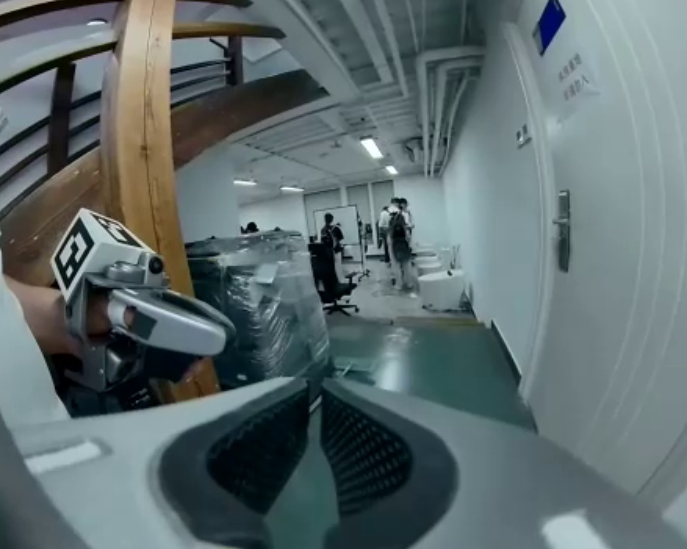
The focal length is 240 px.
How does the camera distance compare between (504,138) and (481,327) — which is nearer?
(504,138)

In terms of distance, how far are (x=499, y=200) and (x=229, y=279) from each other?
1866 mm

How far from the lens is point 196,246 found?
84.0 cm

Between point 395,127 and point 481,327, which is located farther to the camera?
point 395,127

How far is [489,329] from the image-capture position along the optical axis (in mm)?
1938

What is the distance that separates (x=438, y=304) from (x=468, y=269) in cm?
59.6

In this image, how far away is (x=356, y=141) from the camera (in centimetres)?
323.8

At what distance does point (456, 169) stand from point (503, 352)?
269.3 centimetres

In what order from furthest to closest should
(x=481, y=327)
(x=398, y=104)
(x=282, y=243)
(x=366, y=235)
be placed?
(x=366, y=235) → (x=398, y=104) → (x=481, y=327) → (x=282, y=243)

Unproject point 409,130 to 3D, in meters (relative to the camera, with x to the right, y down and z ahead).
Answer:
(1.096, -2.257, 3.358)

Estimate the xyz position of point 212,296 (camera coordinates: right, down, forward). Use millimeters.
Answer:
(-532, 95, 870)

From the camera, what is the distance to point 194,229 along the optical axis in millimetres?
1894

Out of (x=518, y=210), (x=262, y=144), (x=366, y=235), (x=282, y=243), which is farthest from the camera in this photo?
(x=366, y=235)

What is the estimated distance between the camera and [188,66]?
1462 mm

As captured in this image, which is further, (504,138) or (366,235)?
(366,235)

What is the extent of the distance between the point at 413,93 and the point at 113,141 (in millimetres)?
2894

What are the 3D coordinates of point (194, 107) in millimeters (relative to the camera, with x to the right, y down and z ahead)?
(-498, -578, 600)

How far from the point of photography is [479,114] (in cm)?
165.4

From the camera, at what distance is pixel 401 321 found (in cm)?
246.5

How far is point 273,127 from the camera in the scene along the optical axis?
2225 millimetres

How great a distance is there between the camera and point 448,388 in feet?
4.251

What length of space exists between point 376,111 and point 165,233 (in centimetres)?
313.9

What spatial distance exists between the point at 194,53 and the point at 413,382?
3.564m
